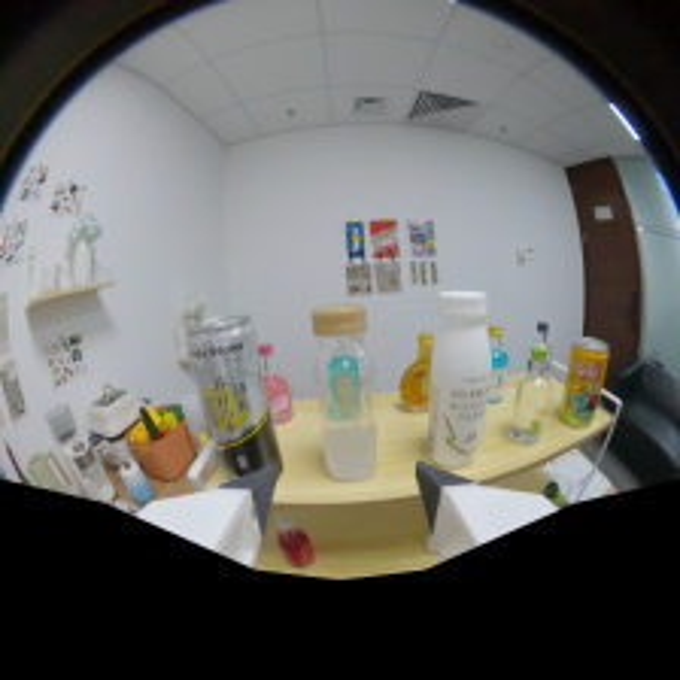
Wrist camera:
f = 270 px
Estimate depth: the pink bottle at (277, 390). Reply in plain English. 304 millimetres.
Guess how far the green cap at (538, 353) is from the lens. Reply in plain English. 190 millimetres.
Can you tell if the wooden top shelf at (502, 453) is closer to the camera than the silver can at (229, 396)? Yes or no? No.
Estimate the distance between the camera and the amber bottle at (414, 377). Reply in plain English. About 300 millimetres.
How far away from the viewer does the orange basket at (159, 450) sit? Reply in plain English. Its depth is about 543 millimetres.
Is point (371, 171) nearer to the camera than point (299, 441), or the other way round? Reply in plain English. Looks like point (299, 441).
